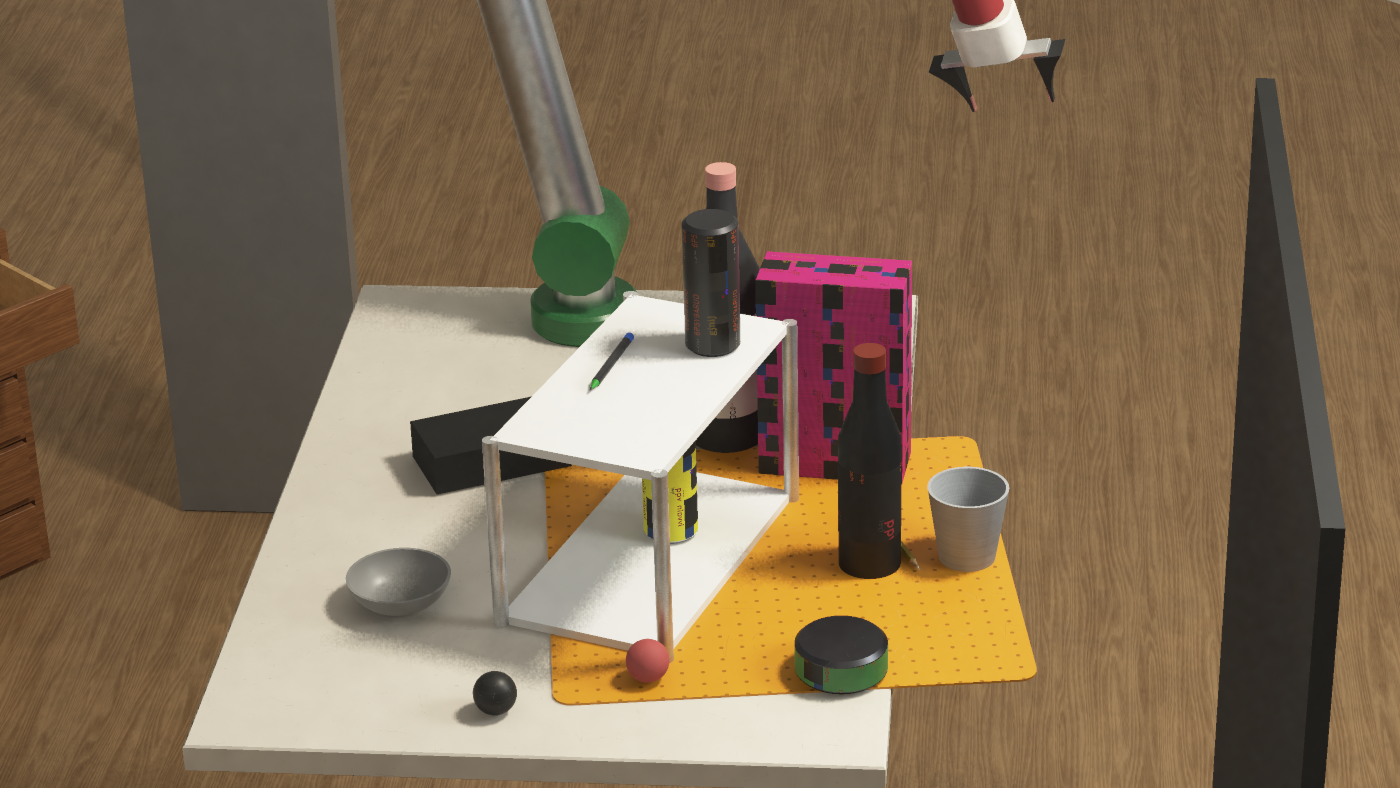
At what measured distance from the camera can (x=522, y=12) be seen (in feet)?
11.28

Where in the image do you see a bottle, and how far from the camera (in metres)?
(869, 474), 3.104 metres

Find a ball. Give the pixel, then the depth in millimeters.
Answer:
[494,693], 2954 millimeters

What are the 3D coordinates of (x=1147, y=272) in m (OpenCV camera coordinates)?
(0.767, -0.208, 5.681)

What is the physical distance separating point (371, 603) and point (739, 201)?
2945mm

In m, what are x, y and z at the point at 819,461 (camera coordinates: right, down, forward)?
(0.120, 0.068, 3.318)

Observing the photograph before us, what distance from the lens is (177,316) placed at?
489.0cm

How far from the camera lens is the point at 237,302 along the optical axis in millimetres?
4870

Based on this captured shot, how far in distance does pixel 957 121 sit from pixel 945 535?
3175 mm

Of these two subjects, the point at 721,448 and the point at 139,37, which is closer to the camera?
the point at 721,448

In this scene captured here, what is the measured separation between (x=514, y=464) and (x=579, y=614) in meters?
0.28

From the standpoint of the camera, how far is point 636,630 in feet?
10.09

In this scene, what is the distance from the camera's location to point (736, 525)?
3.23 metres

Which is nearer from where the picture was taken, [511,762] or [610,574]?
[511,762]

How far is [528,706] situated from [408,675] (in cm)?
12.5

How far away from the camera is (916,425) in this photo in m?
5.24

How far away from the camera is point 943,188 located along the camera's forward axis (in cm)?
599.4

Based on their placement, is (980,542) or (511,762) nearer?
(511,762)

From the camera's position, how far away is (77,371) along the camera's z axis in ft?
17.92
